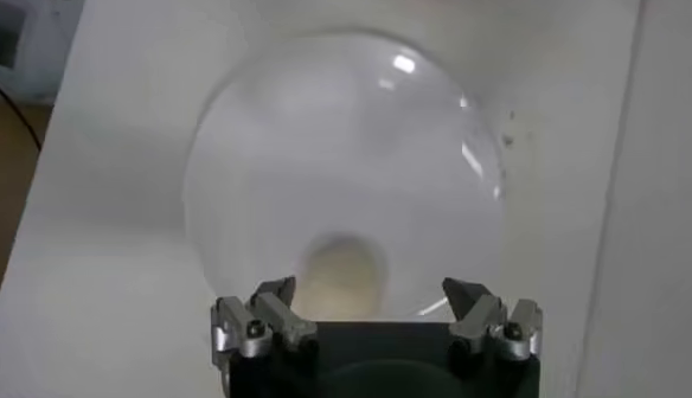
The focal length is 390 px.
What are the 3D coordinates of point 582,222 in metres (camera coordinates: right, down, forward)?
(0.291, 0.028, 0.470)

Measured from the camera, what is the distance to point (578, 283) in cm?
47.0

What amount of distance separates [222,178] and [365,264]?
16.8 cm

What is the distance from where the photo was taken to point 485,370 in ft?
0.46

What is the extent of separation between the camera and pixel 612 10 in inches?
18.98

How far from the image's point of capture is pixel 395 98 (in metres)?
0.41

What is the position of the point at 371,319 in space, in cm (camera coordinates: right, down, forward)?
(2.7, 12.5, 40.4)

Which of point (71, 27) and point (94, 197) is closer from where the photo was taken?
point (94, 197)

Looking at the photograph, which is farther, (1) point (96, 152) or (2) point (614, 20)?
(2) point (614, 20)

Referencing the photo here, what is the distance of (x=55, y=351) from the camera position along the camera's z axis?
34.9cm

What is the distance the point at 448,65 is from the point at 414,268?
0.23 meters

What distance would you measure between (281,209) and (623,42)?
1.577 feet

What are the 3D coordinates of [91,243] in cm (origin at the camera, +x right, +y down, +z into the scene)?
(-23.2, 4.0, 35.5)

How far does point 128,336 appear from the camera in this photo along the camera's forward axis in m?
0.36

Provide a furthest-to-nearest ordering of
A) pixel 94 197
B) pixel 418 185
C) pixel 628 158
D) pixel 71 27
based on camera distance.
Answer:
1. pixel 71 27
2. pixel 628 158
3. pixel 418 185
4. pixel 94 197

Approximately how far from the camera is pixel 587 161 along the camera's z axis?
0.47 m

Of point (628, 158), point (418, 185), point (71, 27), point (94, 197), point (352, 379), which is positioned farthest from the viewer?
point (71, 27)

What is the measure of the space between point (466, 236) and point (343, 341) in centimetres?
30.5

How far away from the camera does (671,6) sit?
463 millimetres

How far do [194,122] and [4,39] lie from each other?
2.309 ft

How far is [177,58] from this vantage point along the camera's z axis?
14.72 inches

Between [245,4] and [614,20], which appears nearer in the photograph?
[245,4]

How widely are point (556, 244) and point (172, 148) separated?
1.450ft
